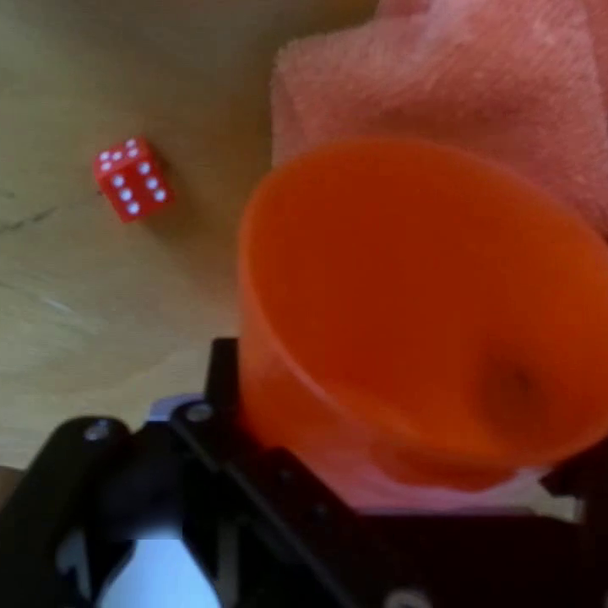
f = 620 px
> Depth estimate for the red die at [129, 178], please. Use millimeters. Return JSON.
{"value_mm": 150}
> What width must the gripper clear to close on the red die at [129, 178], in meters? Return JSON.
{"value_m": 0.015}
